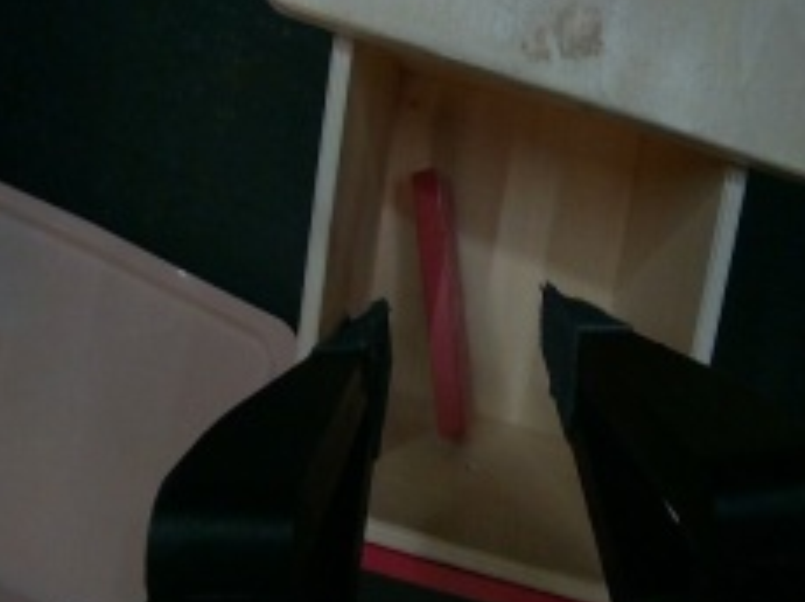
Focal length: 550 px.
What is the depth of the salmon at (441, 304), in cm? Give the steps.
Actual size ≈ 1.6 cm
Opposite edges: (423, 306), (461, 302)
Size in the image = √((461 − 423)² + (306 − 302)²) = 38 px
Depth = focal length × actual size / size in the image = 550 × 1.6 / 38 = 23.2 cm
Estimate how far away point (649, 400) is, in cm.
8.9
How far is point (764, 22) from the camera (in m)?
0.13
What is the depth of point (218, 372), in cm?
24.5
